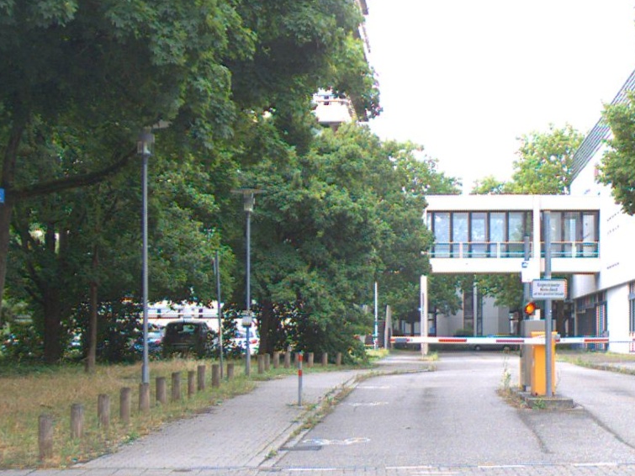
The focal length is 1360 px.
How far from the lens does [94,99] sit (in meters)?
22.2

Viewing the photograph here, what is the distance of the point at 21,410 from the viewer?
21.1 meters

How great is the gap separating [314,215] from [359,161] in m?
4.56

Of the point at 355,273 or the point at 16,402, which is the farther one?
the point at 355,273

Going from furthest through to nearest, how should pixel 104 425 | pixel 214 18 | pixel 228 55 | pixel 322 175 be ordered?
1. pixel 322 175
2. pixel 228 55
3. pixel 104 425
4. pixel 214 18

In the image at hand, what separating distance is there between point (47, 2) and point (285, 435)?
6472 mm

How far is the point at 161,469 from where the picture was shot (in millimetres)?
14712

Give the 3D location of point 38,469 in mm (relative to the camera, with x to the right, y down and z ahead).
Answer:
(-3021, 2394, 14818)

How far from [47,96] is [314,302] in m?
21.7

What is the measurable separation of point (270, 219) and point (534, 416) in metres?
23.5

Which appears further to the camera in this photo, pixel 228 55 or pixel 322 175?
pixel 322 175

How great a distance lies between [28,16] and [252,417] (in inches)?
310

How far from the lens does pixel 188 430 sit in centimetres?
1891

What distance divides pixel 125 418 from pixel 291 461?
476cm

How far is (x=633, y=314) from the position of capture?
7569 centimetres

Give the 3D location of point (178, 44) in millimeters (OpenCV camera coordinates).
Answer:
(-1623, -2162, 16323)

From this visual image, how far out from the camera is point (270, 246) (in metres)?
43.4

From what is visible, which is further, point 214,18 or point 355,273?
point 355,273

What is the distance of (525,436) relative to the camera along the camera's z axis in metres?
17.5

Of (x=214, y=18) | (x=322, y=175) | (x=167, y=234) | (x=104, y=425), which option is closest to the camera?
(x=214, y=18)

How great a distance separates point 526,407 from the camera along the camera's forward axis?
73.2ft

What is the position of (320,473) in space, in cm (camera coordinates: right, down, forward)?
(3, 234, 1407)

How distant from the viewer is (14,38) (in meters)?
18.2
